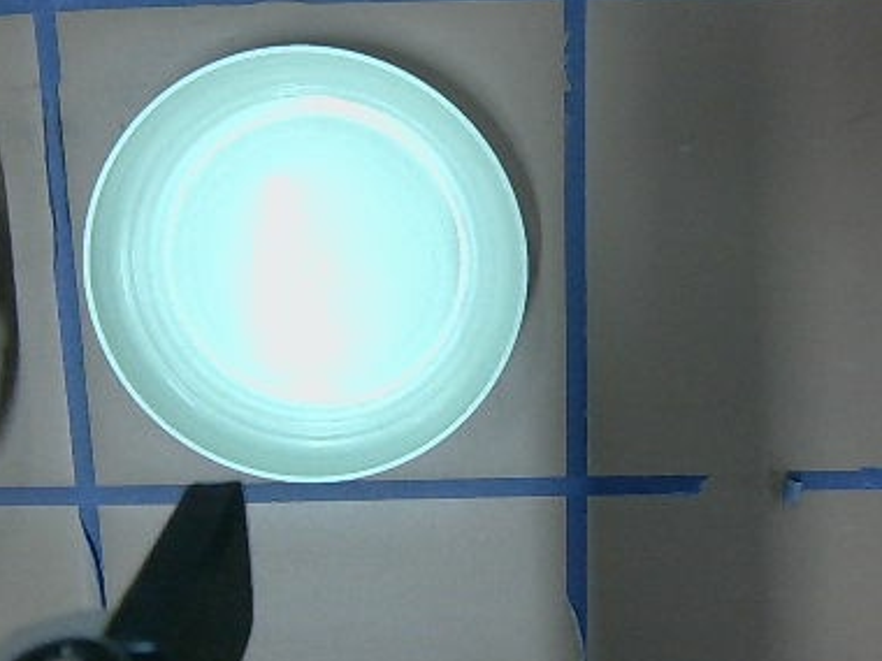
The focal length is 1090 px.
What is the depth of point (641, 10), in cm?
48.4
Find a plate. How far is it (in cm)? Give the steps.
Location: (307, 244)
Edge pixels: (84, 263), (525, 263)
Size in pixels = 525 - 84 = 441 px
True size ~ 19.6 cm
Distance from the camera = focal length * true size / size in pixels = 1090 * 19.6 / 441 = 48.4 cm
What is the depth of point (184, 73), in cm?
49.0
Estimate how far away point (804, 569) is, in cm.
53.4
